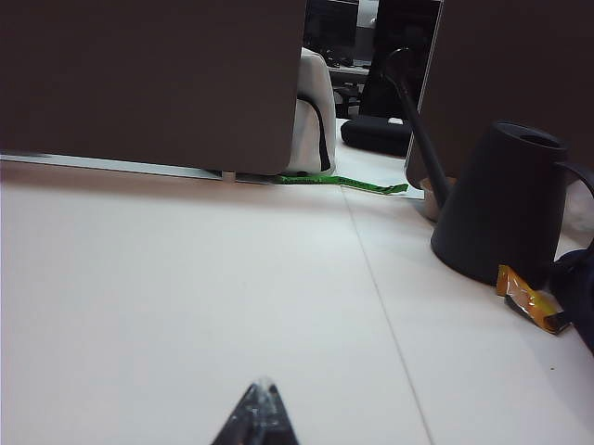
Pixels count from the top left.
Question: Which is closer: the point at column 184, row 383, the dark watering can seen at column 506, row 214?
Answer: The point at column 184, row 383

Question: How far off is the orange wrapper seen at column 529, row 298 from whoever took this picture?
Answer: About 17.9 in

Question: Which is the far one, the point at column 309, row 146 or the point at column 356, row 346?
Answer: The point at column 309, row 146

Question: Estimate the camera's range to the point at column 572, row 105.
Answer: About 26.2 in

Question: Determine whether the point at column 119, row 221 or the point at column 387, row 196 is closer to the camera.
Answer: The point at column 119, row 221

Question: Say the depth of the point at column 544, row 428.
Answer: About 12.4 in

